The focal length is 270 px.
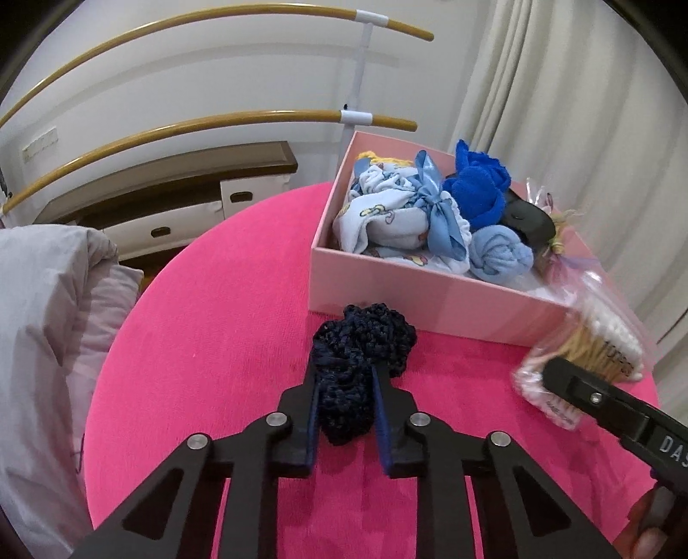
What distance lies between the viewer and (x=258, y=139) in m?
1.080

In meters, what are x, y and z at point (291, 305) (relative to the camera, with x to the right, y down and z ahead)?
(-0.030, 0.002, 0.151)

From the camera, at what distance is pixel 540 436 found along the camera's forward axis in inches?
4.34

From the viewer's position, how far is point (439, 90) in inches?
42.66

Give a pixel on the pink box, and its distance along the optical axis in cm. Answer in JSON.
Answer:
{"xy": [430, 301], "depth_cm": 12.9}

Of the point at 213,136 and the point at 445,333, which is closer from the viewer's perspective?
the point at 445,333

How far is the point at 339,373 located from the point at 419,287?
0.180 ft

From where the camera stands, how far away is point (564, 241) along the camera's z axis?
7.02 inches

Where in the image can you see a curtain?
(580, 107)

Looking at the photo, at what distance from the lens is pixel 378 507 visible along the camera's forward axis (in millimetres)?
88

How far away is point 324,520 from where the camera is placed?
8.2cm

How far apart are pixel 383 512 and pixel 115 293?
518 mm

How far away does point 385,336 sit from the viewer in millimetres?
113

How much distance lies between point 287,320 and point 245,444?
0.086 m

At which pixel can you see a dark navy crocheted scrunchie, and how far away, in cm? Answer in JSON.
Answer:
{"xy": [365, 330], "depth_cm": 11.6}

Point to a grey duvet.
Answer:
[43, 322]

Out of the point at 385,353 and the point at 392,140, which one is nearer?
the point at 385,353

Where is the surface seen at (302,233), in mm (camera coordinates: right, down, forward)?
(-31, -51, 197)

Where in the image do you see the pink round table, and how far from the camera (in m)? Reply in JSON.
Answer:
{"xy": [206, 344], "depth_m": 0.127}

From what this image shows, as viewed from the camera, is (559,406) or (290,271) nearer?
(559,406)

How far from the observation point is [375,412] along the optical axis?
0.096m

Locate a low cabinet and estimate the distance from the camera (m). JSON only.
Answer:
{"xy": [172, 202], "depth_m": 0.867}

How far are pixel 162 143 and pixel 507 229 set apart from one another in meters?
1.404
